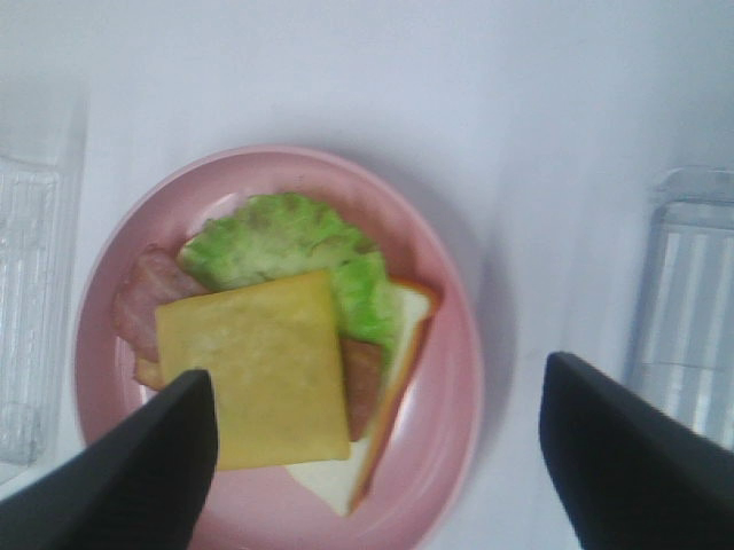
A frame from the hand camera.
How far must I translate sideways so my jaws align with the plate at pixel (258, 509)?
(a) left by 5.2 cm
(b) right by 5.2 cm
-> (a)
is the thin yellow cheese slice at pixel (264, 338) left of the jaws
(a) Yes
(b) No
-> (a)
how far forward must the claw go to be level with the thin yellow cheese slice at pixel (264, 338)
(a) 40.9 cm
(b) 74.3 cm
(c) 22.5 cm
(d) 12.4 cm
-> (d)
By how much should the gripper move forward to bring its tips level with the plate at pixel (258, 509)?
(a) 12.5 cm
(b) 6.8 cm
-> (a)
